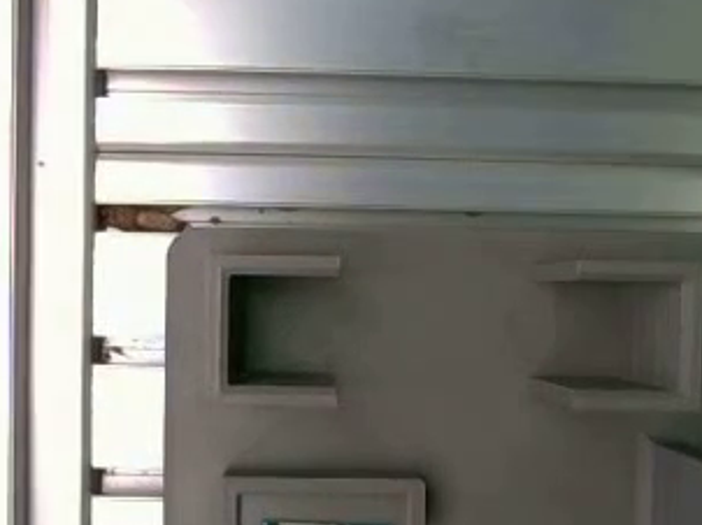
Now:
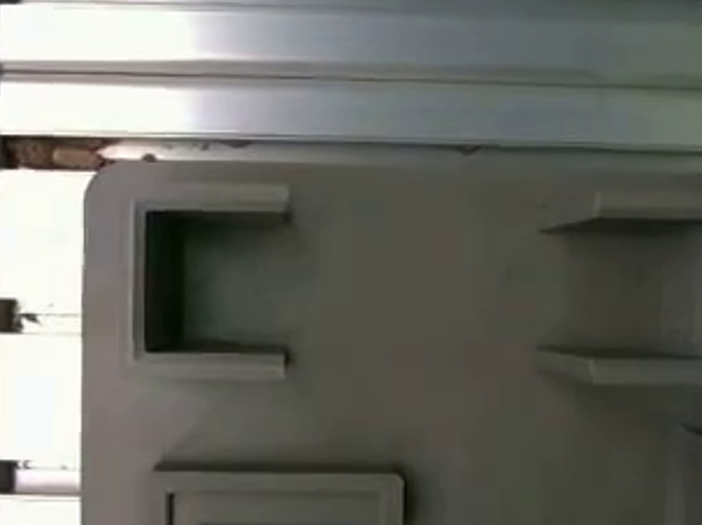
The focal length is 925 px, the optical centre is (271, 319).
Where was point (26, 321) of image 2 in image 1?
[113, 353]
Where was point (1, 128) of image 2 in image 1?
[97, 198]
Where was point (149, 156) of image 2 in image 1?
[215, 219]
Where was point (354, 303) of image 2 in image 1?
[384, 340]
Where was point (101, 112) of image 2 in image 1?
[178, 184]
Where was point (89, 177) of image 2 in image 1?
[171, 239]
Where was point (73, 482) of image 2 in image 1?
[156, 485]
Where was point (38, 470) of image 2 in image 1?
[123, 475]
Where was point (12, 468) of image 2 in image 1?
[102, 473]
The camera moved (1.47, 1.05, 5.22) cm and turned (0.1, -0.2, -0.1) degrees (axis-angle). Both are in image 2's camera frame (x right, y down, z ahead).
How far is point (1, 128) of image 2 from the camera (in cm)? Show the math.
In image 1: (97, 198)
Lens distortion: small
With the camera's turn undone = (97, 198) rotated by (-0.1, 0.2, 0.1) degrees = (101, 199)
Disparity in x = 101 - 1 = 100 px
Pixels from centre = 101 - 271 = -170 px
Depth = (focal length * move right - pixels from centre * move ahead) / disparity = (925 * 1.47 - (-170) * 5.22) / 100 = (1359.75 - (-887.4)) / 100 = 2247.15 / 100 = 22.5 cm
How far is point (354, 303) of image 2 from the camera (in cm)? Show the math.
In image 1: (384, 340)
Lens distortion: small
With the camera's turn undone = (384, 340) rotated by (-0.1, 0.2, 0.1) degrees = (387, 342)
Disparity in y = 342 - 303 = 39 px
Pixels from centre = 342 - 319 = 23 px
Depth = (focal length * move down - pixels from centre * move ahead) / disparity = (925 * 1.05 - 23 * 5.22) / 39 = (971.25 - 120.06) / 39 = 851.19 / 39 = 21.8 cm
